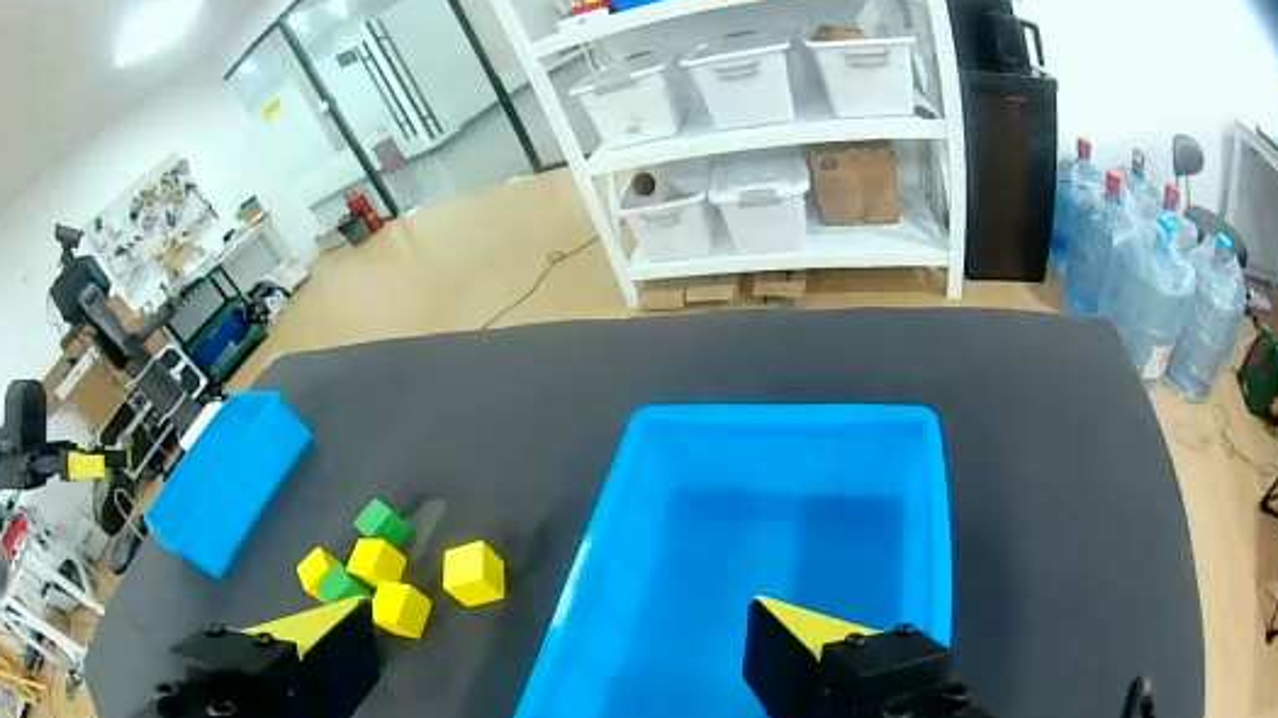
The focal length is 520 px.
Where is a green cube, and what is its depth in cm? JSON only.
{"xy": [380, 522], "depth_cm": 38.5}
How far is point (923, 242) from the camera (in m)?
1.20
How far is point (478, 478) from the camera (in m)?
0.42
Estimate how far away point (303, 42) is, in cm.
275.2
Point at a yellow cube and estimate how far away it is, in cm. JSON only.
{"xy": [473, 570], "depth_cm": 31.6}
